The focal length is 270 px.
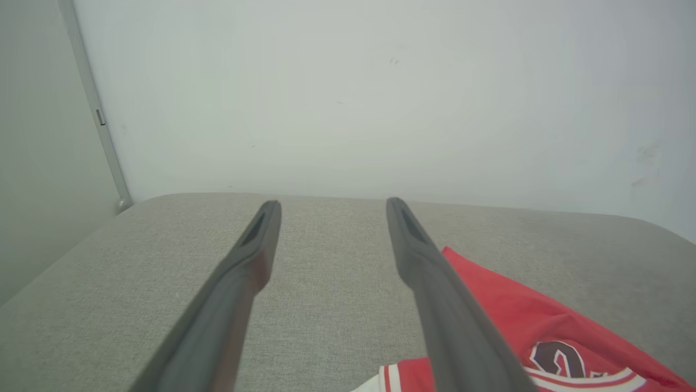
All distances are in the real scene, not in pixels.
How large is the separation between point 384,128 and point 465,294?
593mm

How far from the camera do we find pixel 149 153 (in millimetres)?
651

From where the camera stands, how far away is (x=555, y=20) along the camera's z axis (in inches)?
21.39

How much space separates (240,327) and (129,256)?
37.4 centimetres

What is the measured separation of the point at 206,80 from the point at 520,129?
737 mm

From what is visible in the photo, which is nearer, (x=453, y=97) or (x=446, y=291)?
(x=446, y=291)

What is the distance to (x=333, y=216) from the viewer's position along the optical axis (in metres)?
0.448

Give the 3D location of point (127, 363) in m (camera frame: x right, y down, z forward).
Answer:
(-0.189, 0.152, 0.220)

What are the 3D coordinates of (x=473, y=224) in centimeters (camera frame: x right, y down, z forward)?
(22.1, 6.3, 46.1)

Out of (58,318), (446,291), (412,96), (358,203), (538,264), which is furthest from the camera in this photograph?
(412,96)

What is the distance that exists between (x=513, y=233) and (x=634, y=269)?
0.171 metres

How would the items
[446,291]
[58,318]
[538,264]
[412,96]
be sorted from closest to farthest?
[446,291]
[58,318]
[538,264]
[412,96]

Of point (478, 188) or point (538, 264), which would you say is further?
point (478, 188)

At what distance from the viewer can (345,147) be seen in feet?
2.128

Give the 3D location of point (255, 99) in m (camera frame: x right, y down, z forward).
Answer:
(-0.203, -0.197, 0.599)

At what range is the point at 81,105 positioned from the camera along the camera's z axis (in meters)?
0.545

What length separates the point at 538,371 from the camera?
216mm

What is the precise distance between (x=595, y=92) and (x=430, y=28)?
0.435 m

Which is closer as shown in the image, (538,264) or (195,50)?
(538,264)

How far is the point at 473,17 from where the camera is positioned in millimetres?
539

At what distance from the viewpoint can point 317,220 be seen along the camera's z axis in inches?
17.13

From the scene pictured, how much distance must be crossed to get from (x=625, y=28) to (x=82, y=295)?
106.2cm

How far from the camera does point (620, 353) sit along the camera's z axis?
0.759 feet
